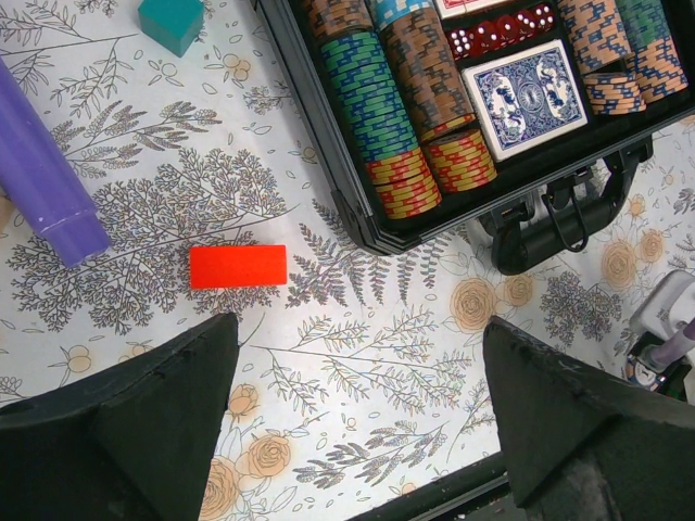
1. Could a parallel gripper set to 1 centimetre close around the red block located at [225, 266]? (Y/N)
N.
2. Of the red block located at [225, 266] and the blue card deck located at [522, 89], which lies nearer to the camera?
The red block is the nearer one.
